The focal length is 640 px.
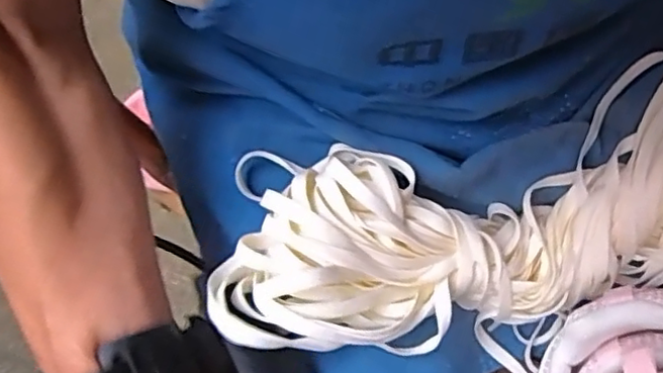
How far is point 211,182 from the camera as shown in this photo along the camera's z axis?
0.37 metres

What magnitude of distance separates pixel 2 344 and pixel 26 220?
2.087 feet

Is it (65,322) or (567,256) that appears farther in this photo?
(567,256)

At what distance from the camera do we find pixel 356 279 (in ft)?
1.04

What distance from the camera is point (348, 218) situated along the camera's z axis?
0.32 m

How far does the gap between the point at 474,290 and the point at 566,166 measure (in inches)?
3.71

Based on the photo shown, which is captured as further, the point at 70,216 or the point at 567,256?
the point at 567,256

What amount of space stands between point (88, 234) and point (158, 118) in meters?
0.14

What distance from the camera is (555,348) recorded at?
13.38 inches

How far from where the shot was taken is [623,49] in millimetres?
344

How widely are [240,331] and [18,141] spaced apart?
113 mm

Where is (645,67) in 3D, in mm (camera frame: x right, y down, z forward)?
(186, -71, 353)

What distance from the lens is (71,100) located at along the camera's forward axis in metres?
0.29

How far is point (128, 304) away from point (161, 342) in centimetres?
2.0

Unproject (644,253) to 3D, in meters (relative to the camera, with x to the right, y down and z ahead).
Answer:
(0.181, 0.038, 0.343)

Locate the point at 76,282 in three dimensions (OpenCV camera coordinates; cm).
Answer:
(-9.4, 3.7, 25.9)

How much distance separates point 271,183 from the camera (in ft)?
1.16

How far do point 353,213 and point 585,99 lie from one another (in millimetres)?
164

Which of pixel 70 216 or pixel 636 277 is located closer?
pixel 70 216

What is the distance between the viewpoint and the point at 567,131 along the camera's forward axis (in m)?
0.37

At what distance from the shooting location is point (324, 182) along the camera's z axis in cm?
32.0
